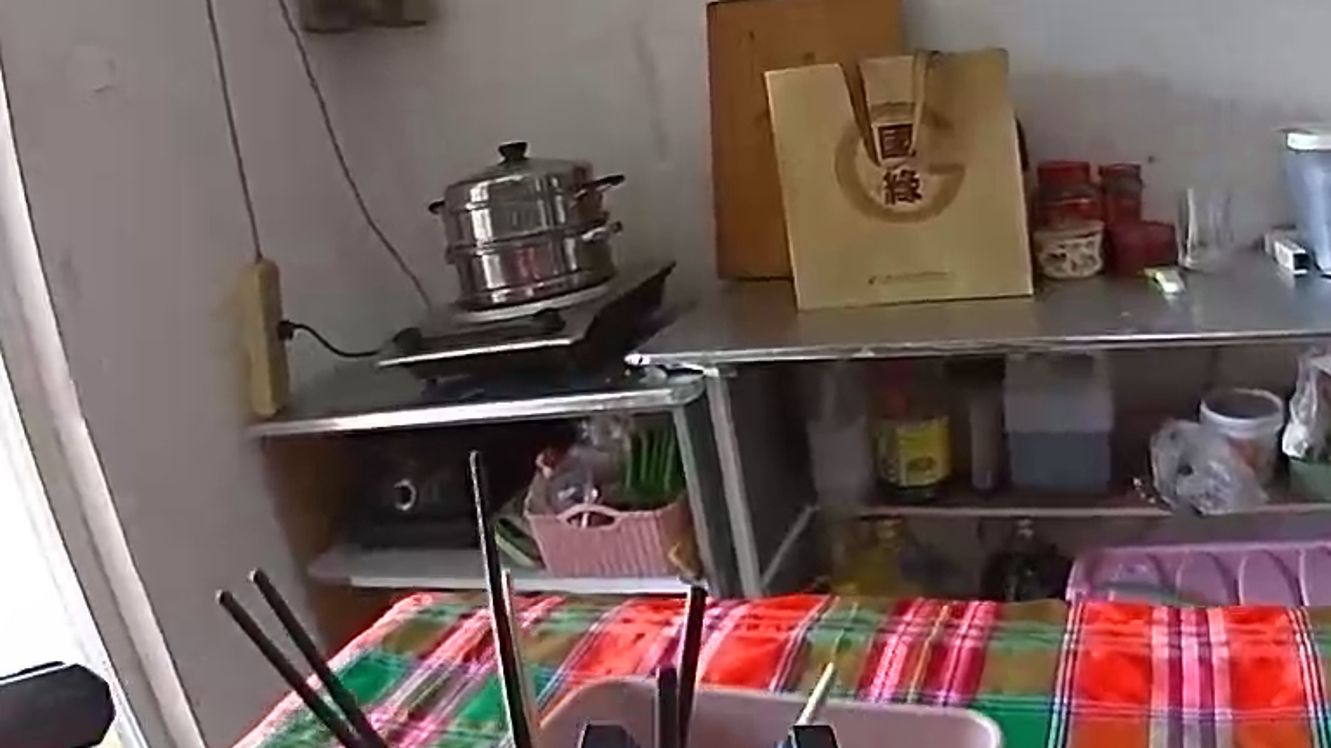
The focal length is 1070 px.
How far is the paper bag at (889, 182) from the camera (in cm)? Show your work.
Actual size ≈ 30.7 cm
Edges: (783, 195), (1020, 168)
Size in the image = √((1020 - 783)² + (195 - 168)²) = 239 px
Distance = focal length · actual size / size in the image = 1070 · 30.7 / 239 = 137.4 cm
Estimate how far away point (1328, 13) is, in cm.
123.5
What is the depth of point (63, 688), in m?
0.20
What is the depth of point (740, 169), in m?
1.60
